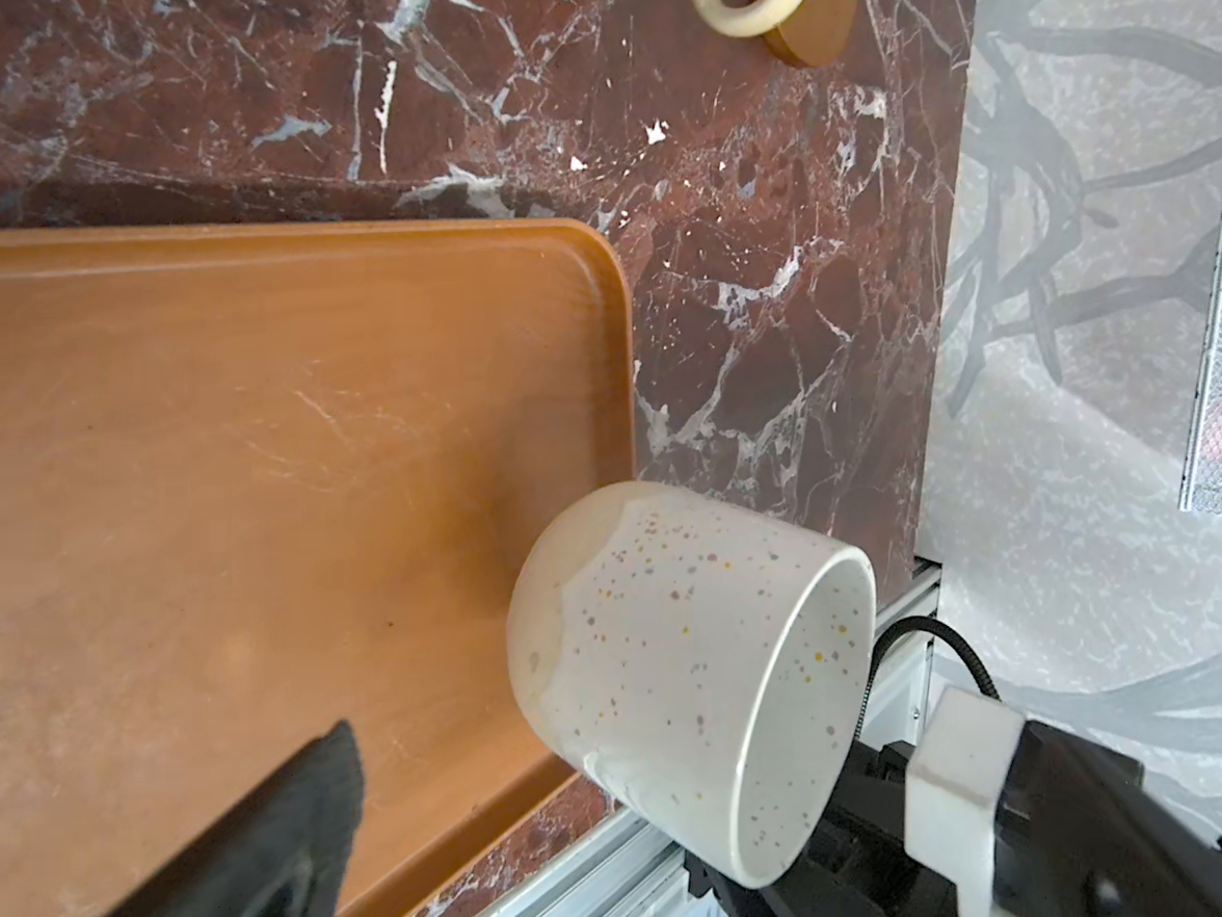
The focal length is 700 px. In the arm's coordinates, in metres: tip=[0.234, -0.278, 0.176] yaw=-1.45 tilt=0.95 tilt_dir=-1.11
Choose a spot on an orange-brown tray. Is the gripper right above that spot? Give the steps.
Orange-brown tray: at (132, 496)
Going straight down, the gripper lands at: (206, 502)
Gap right in the image: about -0.016 m
Gap up in the image: about 0.006 m
Image right, in the arm's axes = (cos(yaw), sin(yaw)) = (cos(-1.45), sin(-1.45)) = (0.121, -0.993)
Image up, in the arm's axes = (-sin(yaw), cos(yaw)) = (0.993, 0.121)
Move = gap right * image right + gap up * image up = -0.016 * (0.121, -0.993) + 0.006 * (0.993, 0.121) = (0.004, 0.017) m
New position = tip + move = (0.234, -0.278) + (0.004, 0.017) = (0.238, -0.261) m
Distance to move = sqrt(0.004^2 + 0.017^2) = 0.017 m
Lined up (within 0.02 m)? 0.017 < 0.02, so yes
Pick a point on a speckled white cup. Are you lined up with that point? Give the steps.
Speckled white cup: at (687, 613)
Going straight down, the gripper lands at: (206, 502)
Gap right in the image: about 0.071 m
Gap up in the image: about -0.027 m
Image right, in the arm's axes = (cos(yaw), sin(yaw)) = (cos(-1.45), sin(-1.45)) = (0.121, -0.993)
Image up, in the arm's axes = (-sin(yaw), cos(yaw)) = (0.993, 0.121)
Move = gap right * image right + gap up * image up = 0.071 * (0.121, -0.993) + (-0.027) * (0.993, 0.121) = (-0.018, -0.074) m
New position = tip + move = (0.234, -0.278) + (-0.018, -0.074) = (0.216, -0.352) m
Distance to move = sqrt((-0.018)^2 + (-0.074)^2) = 0.076 m
Lined up (within 0.02 m)? 0.076 >= 0.02, so no
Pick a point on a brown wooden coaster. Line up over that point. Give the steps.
Brown wooden coaster: at (812, 36)
Going straight down, the gripper lands at: (206, 502)
Gap right in the image: about 0.306 m
Gap up in the image: about 0.164 m
Image right, in the arm's axes = (cos(yaw), sin(yaw)) = (cos(-1.45), sin(-1.45)) = (0.121, -0.993)
Image up, in the arm's axes = (-sin(yaw), cos(yaw)) = (0.993, 0.121)
Move = gap right * image right + gap up * image up = 0.306 * (0.121, -0.993) + 0.164 * (0.993, 0.121) = (0.200, -0.284) m
New position = tip + move = (0.234, -0.278) + (0.200, -0.284) = (0.434, -0.562) m
Distance to move = sqrt(0.200^2 + (-0.284)^2) = 0.347 m
Lined up to begin with (within 0.02 m)? 0.347 >= 0.02, so no
